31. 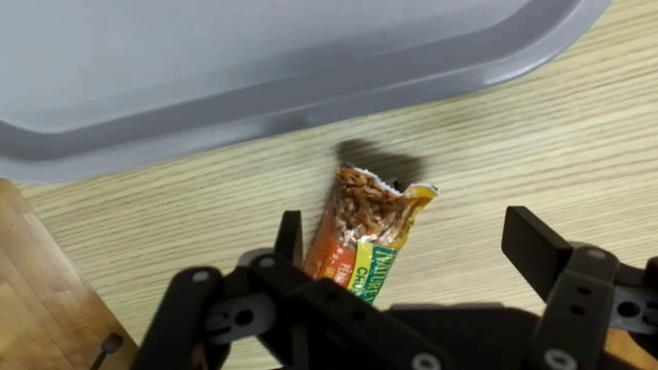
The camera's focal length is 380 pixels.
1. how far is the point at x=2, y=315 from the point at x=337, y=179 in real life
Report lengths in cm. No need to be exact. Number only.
165
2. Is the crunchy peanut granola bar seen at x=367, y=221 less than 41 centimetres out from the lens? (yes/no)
Yes.
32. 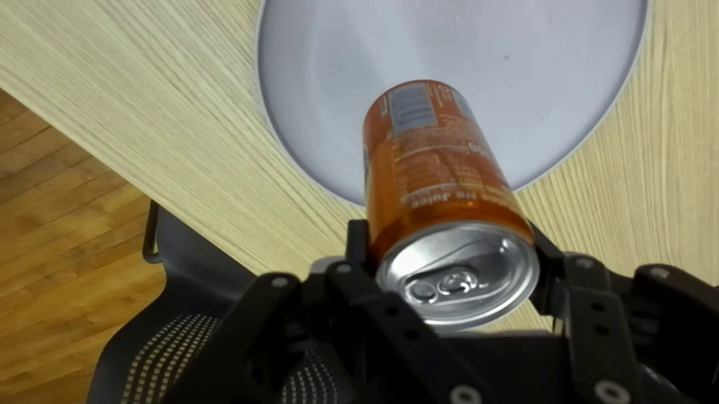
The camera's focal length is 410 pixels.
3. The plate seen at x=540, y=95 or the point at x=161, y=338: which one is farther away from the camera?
point at x=161, y=338
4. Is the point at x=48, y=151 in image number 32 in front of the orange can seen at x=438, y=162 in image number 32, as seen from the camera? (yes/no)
No.
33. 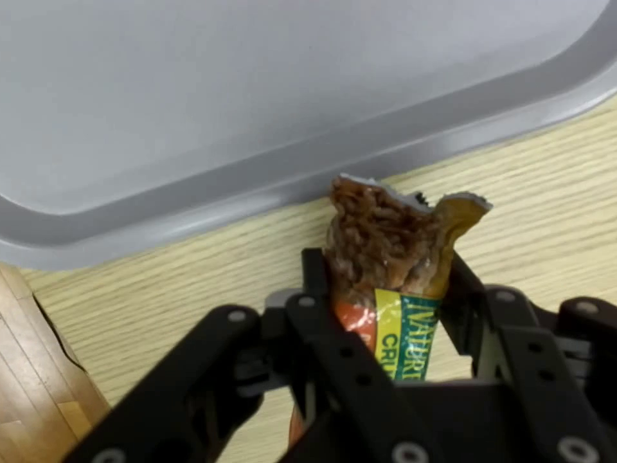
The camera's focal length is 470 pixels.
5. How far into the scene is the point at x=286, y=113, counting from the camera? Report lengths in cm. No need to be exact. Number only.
19
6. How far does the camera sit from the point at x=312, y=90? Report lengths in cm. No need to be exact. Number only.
18
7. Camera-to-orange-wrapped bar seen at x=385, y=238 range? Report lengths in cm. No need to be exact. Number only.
14
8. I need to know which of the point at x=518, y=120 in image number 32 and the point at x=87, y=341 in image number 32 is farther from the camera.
point at x=87, y=341 in image number 32
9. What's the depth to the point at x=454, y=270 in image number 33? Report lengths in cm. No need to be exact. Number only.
15
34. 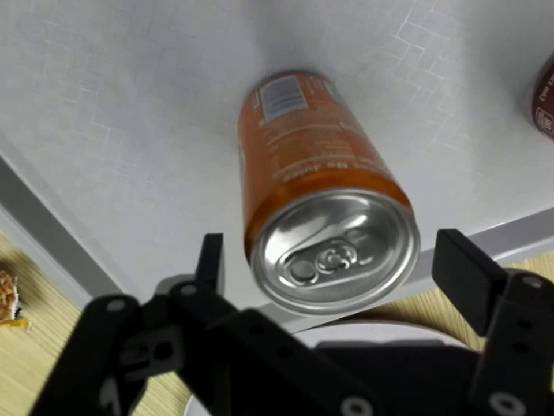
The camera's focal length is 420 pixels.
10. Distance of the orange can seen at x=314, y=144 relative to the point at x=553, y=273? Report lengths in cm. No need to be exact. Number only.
26
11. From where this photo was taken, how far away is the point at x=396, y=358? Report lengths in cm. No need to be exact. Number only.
10
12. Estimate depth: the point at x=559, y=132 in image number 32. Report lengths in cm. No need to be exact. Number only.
34
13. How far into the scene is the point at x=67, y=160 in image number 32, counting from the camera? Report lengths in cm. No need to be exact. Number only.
115
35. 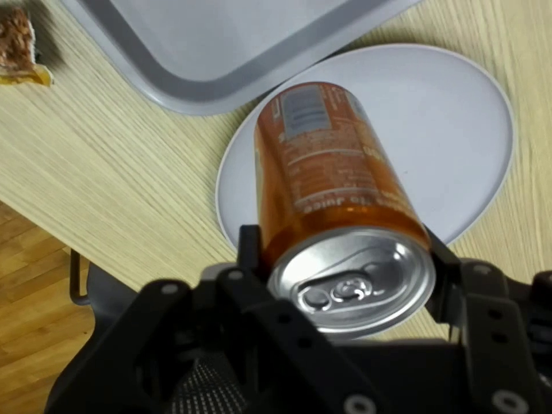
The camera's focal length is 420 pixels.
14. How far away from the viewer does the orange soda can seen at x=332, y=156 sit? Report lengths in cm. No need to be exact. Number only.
14
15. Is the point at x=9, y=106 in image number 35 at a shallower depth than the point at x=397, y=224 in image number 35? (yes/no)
No.
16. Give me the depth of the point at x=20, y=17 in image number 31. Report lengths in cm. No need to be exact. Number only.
15
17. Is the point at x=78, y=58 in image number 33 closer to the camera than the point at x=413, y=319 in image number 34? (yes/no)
Yes.
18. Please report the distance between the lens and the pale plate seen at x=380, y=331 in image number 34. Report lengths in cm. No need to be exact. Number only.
32
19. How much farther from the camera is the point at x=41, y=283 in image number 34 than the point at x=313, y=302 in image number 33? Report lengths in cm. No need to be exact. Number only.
14
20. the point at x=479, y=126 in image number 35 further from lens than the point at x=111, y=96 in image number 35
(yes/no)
Yes.
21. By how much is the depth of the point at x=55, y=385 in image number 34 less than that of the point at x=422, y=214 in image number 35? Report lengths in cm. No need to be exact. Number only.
35
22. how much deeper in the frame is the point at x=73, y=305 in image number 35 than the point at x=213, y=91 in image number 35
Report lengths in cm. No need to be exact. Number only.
124
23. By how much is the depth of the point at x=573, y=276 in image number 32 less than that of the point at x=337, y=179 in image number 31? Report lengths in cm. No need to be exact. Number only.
6
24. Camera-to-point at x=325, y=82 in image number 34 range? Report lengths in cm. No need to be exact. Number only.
20
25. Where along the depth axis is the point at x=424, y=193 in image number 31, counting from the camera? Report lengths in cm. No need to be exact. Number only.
18
